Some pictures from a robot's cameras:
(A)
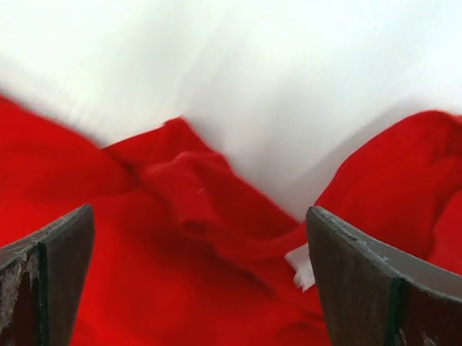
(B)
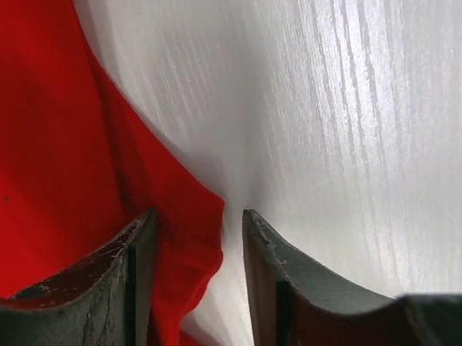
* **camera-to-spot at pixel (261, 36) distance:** 0.12 metres
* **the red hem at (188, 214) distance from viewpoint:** 0.15 metres
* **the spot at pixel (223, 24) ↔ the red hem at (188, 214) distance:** 0.07 metres
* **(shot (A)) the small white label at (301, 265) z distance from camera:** 0.18 metres
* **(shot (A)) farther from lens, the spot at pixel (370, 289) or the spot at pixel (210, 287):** The spot at pixel (210, 287)
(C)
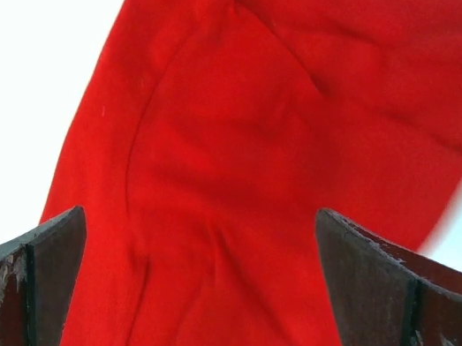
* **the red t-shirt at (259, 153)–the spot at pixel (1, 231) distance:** 0.22 metres
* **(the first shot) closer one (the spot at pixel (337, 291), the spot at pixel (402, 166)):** The spot at pixel (337, 291)
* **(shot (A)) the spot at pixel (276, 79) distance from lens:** 0.21 metres
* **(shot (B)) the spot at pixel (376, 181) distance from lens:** 0.15 metres
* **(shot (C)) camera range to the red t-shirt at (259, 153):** 0.27 metres
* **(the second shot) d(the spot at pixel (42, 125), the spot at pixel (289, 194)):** 0.09 metres
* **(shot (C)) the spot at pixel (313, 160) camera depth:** 0.26 metres
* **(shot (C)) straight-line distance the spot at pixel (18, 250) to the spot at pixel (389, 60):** 0.24 metres
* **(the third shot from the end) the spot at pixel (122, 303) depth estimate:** 0.19 metres
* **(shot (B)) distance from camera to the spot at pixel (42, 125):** 0.13 metres
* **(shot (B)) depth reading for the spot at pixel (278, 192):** 0.15 metres
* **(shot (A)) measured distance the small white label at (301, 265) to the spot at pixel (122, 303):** 0.09 metres
